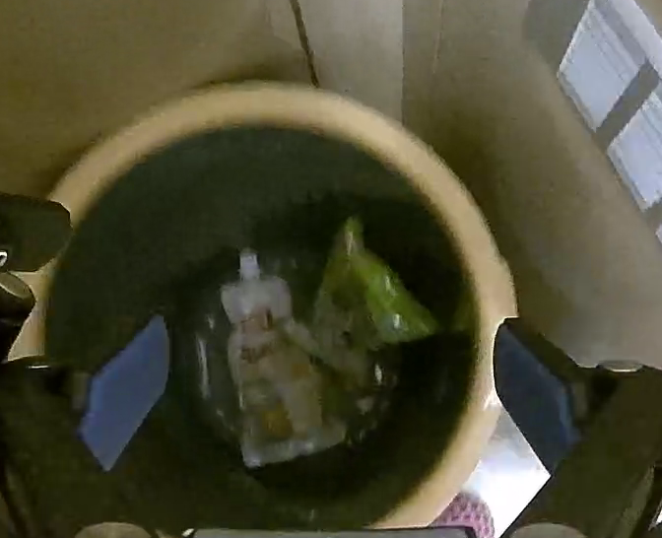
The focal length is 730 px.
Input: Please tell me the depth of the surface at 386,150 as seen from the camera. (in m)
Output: 0.409 m, roughly.
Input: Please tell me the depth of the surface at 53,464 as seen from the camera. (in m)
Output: 0.074 m, roughly.
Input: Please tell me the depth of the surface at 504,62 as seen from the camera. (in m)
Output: 0.338 m, roughly.
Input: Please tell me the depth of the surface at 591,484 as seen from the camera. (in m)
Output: 0.070 m, roughly.
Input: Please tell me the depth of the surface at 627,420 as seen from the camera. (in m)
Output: 0.082 m, roughly.
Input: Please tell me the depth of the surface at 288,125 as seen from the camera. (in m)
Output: 0.412 m, roughly.
